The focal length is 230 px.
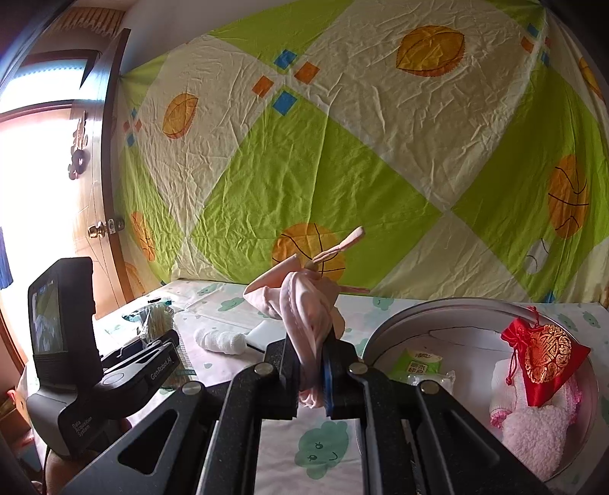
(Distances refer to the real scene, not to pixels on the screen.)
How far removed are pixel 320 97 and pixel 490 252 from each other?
1.313 feet

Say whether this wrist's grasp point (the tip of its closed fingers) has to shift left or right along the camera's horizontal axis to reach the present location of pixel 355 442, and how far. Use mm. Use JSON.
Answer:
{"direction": "right", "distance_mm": 43}

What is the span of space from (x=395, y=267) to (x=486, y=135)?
0.286 meters

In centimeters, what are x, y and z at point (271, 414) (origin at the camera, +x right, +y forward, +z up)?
(-1.2, 6.8, -5.2)

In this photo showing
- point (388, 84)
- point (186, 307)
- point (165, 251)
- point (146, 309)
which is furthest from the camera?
point (165, 251)

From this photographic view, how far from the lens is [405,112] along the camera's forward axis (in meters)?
0.285

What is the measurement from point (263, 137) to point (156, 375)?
399 millimetres

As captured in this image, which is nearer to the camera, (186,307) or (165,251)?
(186,307)

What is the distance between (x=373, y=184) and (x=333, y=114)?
0.438 feet

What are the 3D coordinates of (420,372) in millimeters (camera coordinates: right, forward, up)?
(112, 195, -110)

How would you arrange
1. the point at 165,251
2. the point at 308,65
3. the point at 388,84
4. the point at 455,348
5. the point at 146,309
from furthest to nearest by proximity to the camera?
1. the point at 165,251
2. the point at 308,65
3. the point at 388,84
4. the point at 455,348
5. the point at 146,309

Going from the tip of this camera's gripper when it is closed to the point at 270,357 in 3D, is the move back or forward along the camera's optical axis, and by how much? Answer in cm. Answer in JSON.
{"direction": "back", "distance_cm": 3.7}

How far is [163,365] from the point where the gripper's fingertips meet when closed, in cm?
11.0

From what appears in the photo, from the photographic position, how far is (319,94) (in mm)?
319

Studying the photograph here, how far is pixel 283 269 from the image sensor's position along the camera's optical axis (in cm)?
13.7

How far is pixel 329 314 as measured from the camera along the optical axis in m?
0.112

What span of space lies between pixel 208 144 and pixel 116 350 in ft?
1.403

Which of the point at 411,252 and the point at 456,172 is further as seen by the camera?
the point at 411,252

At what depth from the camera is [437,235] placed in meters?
0.348

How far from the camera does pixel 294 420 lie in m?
0.195

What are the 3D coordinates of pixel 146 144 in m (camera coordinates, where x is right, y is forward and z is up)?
(-0.467, 0.496, 0.341)

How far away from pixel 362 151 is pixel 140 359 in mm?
380

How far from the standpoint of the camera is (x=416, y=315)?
26.7 cm

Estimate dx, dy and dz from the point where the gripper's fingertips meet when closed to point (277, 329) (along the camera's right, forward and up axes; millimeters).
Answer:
(-43, 188, -57)

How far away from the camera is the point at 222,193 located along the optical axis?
0.450m

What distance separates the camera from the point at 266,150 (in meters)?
0.385

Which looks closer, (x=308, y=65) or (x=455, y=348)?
(x=455, y=348)
